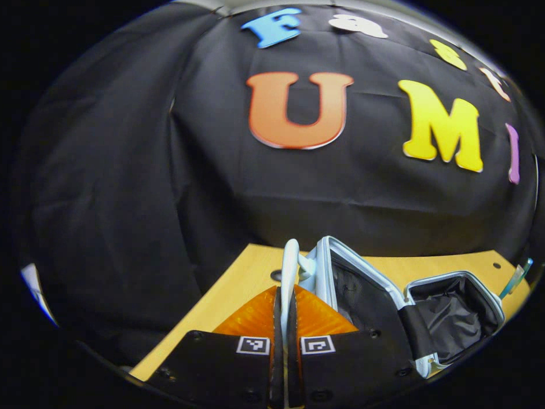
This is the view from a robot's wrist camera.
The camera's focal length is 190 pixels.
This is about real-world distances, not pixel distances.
Checking: how far is point (x=168, y=244) from point (x=133, y=224)?
Between point (x=168, y=244) and point (x=133, y=224), the distance is 12.7 centimeters.
depth of point (x=346, y=156)
From where the picture was taken, point (x=346, y=156) is about 41.7 centimeters away.
Is distance camera to point (x=168, y=244) smaller than 30 centimeters? Write 1 for yes and 0 for no.
0
Would you say point (x=300, y=302) sits under 6 centimeters away from the camera? Write 1 for yes and 0 for no.
0
How much distance separates the camera from point (x=286, y=233)?
Point (x=286, y=233) lies at roughly 50.9 centimeters from the camera.
Depth ordering question: point (x=226, y=82) in front of point (x=133, y=224) relative to the camera? Write 1 for yes and 0 for no.
0
Can you tell how far point (x=145, y=281) is from the camera?
Point (x=145, y=281) has a depth from the camera of 38.4 centimeters.
how far apart point (x=226, y=82) and point (x=300, y=302)
The distance from point (x=226, y=82) to point (x=300, y=302) is 61.2 centimeters.
